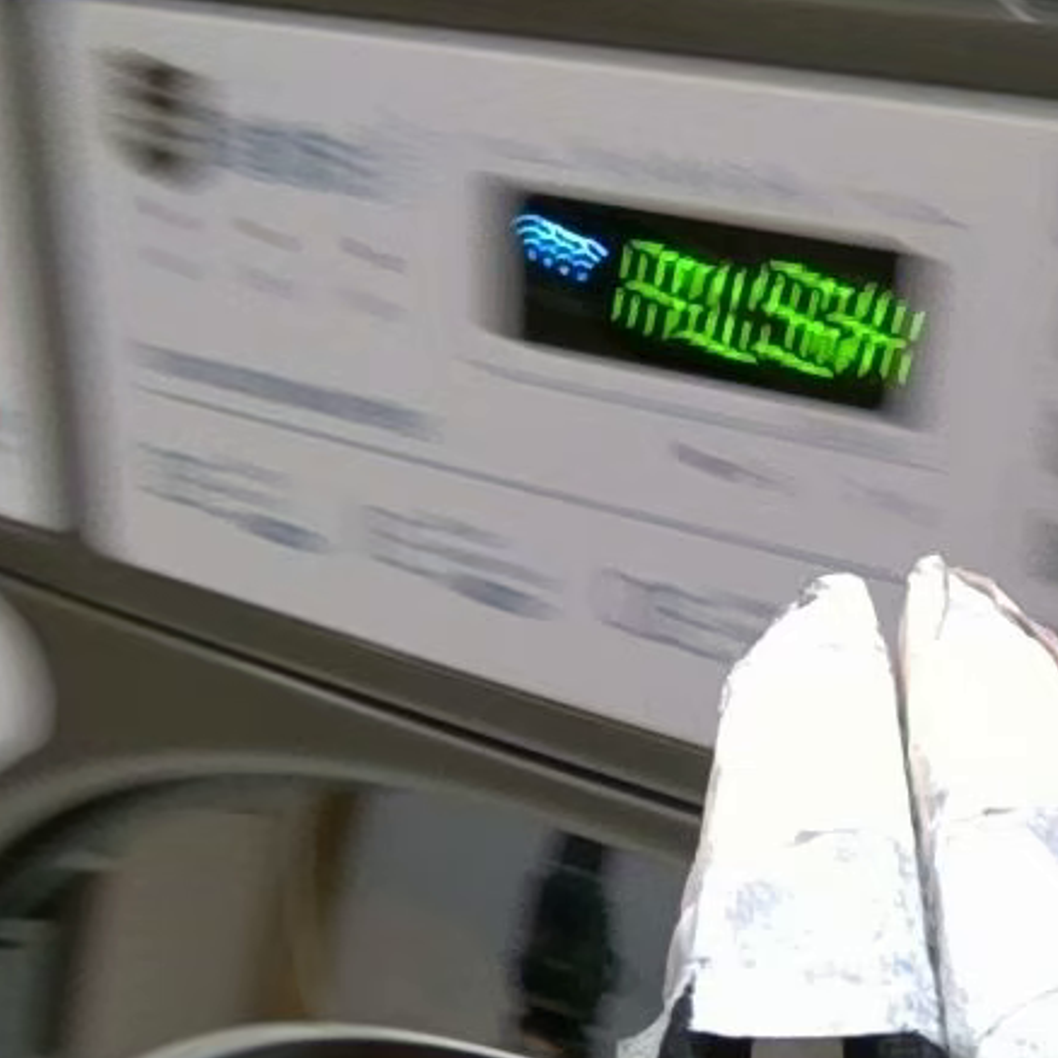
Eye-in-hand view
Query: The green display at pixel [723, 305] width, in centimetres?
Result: Just about 2.4 cm.
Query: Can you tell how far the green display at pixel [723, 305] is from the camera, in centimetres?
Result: It's roughly 24.5 cm from the lens.
